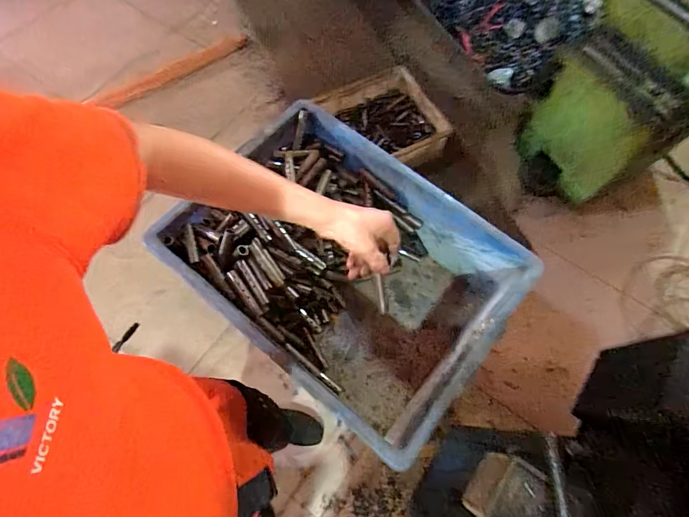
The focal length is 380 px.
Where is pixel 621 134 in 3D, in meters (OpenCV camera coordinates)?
(0.871, -0.390, 1.194)

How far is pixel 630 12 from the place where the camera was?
3.518 feet

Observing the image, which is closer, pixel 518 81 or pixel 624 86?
pixel 624 86

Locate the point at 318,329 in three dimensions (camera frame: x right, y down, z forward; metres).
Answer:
(-0.044, 0.119, 0.636)

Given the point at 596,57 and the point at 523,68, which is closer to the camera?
the point at 596,57

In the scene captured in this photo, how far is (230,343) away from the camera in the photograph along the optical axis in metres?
1.32

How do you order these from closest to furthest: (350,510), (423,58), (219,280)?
(219,280) → (350,510) → (423,58)

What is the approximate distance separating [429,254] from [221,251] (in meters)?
0.39

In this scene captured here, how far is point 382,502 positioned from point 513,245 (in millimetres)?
964

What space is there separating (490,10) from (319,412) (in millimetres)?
1588

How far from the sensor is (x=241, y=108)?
188.5cm

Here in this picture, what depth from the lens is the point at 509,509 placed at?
1.375 feet

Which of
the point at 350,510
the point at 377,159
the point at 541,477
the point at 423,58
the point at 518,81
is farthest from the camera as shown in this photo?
the point at 423,58

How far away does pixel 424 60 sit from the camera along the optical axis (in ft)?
5.75

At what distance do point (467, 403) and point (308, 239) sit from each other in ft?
3.22

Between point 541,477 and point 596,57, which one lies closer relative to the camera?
point 541,477

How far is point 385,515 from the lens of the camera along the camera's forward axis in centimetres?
113.7

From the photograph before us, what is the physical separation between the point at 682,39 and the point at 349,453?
1496mm

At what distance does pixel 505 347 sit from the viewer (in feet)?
4.46

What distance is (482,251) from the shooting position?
24.16 inches

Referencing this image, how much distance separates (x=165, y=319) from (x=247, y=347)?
32.2 centimetres

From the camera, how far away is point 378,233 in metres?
0.47

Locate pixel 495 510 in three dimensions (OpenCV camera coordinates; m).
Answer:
(0.166, 0.278, 0.420)
